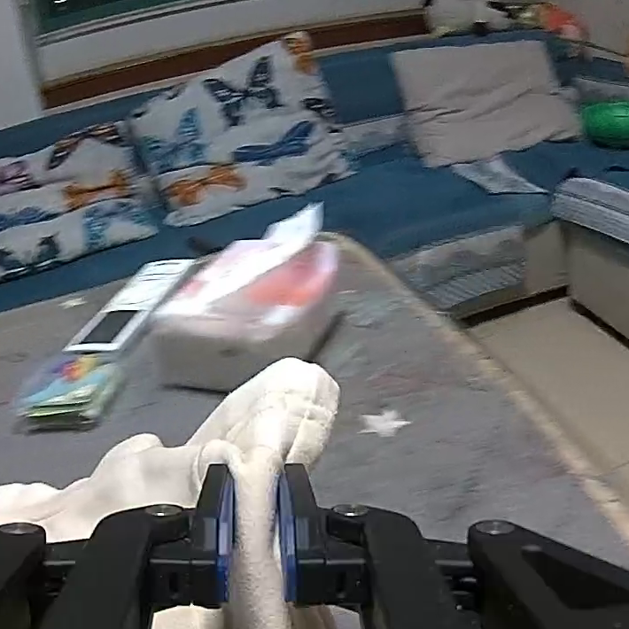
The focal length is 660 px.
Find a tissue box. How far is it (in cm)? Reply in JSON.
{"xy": [210, 337], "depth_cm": 40.0}
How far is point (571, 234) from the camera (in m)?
1.528
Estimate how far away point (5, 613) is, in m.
0.071
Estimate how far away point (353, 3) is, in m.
2.548
